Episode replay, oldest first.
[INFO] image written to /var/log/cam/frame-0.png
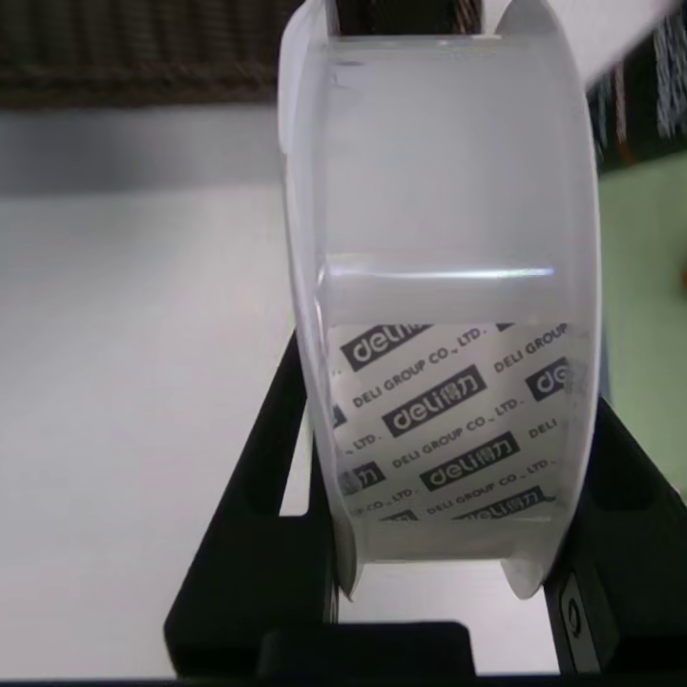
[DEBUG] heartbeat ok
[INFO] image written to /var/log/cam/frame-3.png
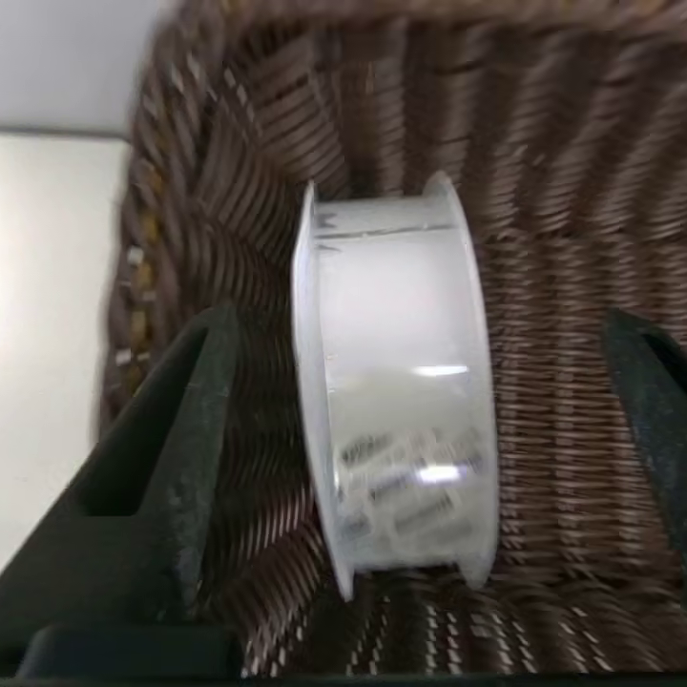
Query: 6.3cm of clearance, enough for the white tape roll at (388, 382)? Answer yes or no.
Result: yes
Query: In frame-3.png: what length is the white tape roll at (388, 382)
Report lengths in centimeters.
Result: 8.7cm.
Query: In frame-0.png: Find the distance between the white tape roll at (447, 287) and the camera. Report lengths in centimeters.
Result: 7.7cm.
